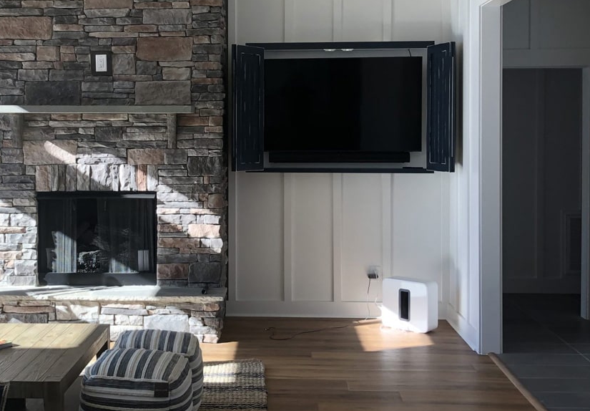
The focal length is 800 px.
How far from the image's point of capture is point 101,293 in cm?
549

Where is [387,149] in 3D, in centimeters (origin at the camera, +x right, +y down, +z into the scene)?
(69, -42, 603)

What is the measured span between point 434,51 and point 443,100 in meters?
0.36

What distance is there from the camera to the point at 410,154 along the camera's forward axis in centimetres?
614

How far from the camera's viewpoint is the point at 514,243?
7549 millimetres

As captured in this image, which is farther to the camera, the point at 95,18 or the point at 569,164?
the point at 569,164

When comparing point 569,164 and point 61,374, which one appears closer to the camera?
point 61,374

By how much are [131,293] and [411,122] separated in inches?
94.9

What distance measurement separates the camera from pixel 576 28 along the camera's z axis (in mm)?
6277

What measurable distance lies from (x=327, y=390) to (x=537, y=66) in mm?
3315

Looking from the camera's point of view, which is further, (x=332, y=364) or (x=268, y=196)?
(x=268, y=196)

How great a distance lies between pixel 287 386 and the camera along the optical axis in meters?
4.52

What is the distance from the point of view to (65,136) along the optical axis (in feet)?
18.3

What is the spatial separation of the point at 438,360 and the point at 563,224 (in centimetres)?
296

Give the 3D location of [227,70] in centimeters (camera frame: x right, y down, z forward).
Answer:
(-51, -103, 600)

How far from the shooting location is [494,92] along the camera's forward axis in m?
5.16

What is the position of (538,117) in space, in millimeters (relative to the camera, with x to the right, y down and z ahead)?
(2254, -824, 7565)

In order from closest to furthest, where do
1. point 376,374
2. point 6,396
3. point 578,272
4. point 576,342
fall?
point 6,396 < point 376,374 < point 576,342 < point 578,272

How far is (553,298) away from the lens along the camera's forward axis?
23.8 feet

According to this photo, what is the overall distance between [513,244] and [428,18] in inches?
97.7

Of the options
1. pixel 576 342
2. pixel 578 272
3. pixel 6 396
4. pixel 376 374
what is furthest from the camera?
pixel 578 272

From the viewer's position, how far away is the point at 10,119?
548cm

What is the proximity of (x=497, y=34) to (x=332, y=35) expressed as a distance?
141 centimetres
